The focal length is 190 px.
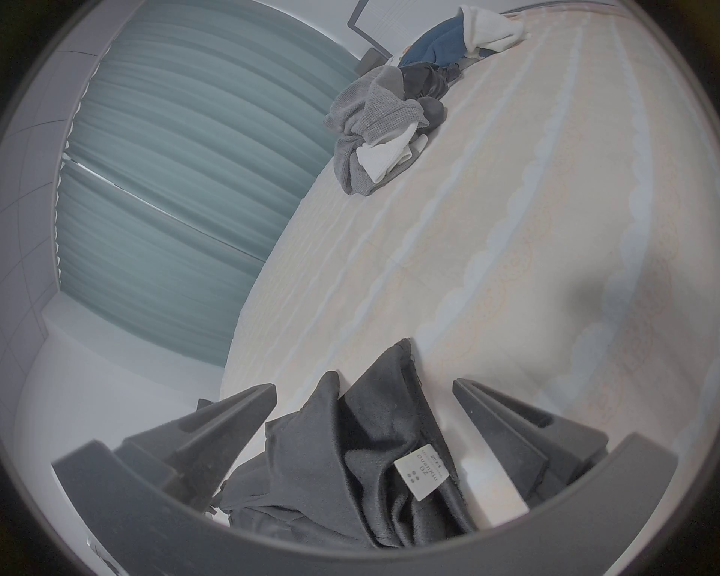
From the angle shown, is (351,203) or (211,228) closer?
(351,203)

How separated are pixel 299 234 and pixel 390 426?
625 millimetres

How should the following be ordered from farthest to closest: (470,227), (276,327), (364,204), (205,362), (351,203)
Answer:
(205,362), (276,327), (351,203), (364,204), (470,227)

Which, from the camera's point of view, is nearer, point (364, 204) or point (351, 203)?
point (364, 204)

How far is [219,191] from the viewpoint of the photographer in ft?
3.69

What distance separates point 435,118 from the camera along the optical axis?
20.9cm

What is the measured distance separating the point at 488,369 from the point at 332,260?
0.25 m

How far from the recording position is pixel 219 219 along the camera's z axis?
1.23 meters

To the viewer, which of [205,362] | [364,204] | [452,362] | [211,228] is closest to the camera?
[452,362]

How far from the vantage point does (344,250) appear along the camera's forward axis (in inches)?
10.96

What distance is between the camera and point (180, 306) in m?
1.44

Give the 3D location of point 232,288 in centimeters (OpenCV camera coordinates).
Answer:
(-113.2, 0.4, 154.7)

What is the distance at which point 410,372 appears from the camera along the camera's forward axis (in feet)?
0.38

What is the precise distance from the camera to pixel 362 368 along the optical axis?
157mm

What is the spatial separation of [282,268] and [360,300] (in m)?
0.47

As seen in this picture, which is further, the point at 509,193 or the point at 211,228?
the point at 211,228

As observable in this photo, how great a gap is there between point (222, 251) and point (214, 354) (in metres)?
1.31

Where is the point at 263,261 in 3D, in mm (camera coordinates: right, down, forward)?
(-802, -224, 1519)

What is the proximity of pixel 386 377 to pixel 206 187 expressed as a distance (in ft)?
5.46

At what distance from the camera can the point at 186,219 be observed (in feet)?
3.70

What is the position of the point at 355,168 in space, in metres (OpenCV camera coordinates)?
(-0.007, -0.196, 0.291)

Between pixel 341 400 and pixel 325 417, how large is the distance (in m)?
0.02

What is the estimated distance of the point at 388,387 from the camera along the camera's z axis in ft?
0.38
